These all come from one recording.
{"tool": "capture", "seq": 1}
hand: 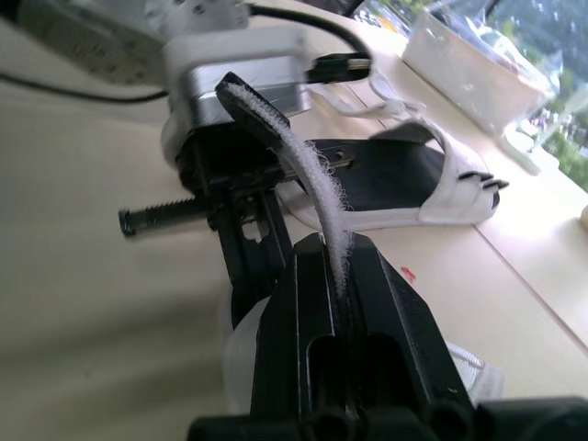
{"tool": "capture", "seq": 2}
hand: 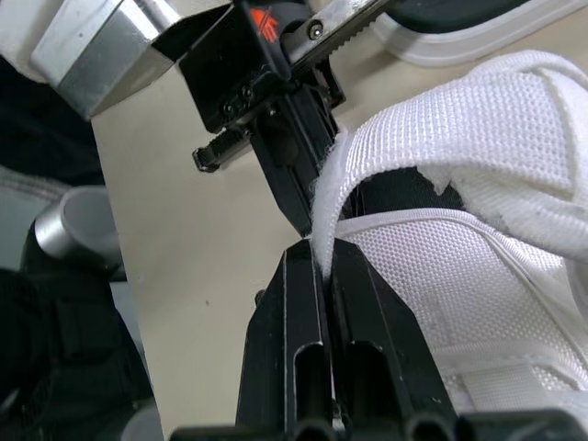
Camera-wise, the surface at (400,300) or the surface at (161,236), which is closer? The closer one is the surface at (400,300).
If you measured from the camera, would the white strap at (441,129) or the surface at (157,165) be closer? The white strap at (441,129) is nearer the lens.
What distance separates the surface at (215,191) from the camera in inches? Its depth is about 8.8 in.
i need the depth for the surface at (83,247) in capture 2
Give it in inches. The surface at (83,247) in capture 2 sits about 13.6 in away.
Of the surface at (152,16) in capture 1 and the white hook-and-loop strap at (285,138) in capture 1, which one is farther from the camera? The surface at (152,16) in capture 1 is the farther one.
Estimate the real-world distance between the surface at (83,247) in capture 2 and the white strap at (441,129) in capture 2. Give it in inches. Roughly 14.2 in in a straight line.
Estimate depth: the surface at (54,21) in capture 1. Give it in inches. It's roughly 5.9 in from the lens.
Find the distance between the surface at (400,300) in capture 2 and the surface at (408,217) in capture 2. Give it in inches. They're about 1.8 in apart.
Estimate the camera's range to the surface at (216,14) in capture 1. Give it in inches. Close to 5.6 in.
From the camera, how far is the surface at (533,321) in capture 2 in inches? That's 3.8 in.
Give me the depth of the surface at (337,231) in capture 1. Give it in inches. The depth is 3.1 in.
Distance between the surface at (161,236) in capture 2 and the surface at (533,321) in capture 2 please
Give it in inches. 7.7 in or so.
